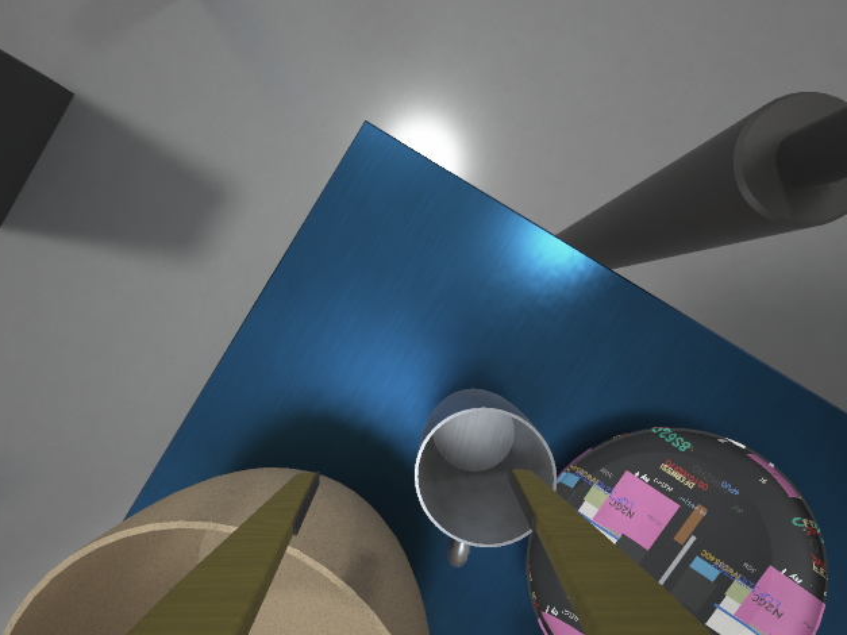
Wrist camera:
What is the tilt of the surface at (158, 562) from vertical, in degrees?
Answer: ~24 degrees
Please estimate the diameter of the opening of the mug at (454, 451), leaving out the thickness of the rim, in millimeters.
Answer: ~74 millimeters
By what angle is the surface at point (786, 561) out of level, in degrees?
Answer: ~21 degrees
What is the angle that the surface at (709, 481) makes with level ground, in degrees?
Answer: ~0 degrees
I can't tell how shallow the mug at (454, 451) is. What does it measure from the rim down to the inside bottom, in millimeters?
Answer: ~76 millimeters
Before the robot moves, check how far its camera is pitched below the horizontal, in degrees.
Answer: ~87 degrees
